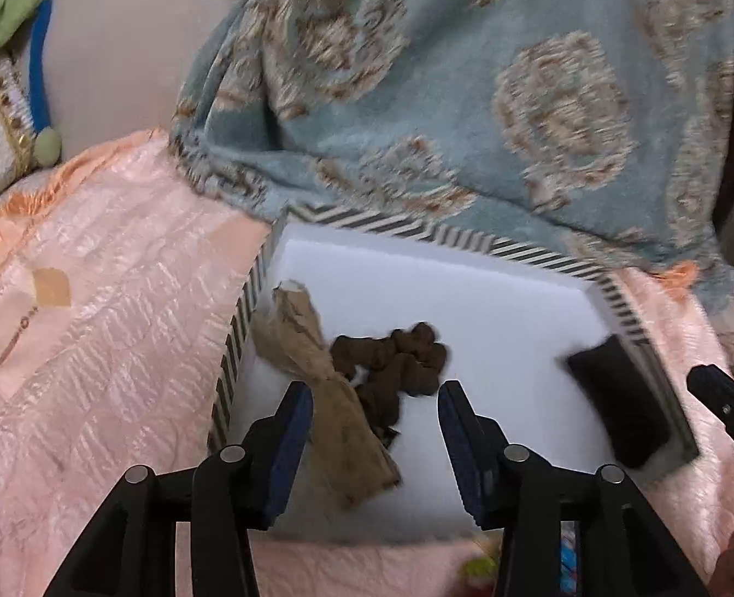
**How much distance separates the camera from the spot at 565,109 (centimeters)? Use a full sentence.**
Relative to the camera, the spot at 565,109 sits at a depth of 31.6 centimeters.

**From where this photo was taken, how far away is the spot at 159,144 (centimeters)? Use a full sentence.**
From where the picture was taken, the spot at 159,144 is about 32.9 centimeters away.

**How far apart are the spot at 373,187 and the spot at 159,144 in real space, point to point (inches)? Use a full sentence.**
The Euclidean distance from the spot at 373,187 to the spot at 159,144 measures 10.8 inches.

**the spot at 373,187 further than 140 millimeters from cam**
Yes

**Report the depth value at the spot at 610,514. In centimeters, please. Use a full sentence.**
The camera sees the spot at 610,514 at a depth of 4.7 centimeters.

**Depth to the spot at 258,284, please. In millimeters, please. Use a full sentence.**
Along the camera's viewing axis, the spot at 258,284 is 195 millimeters out.

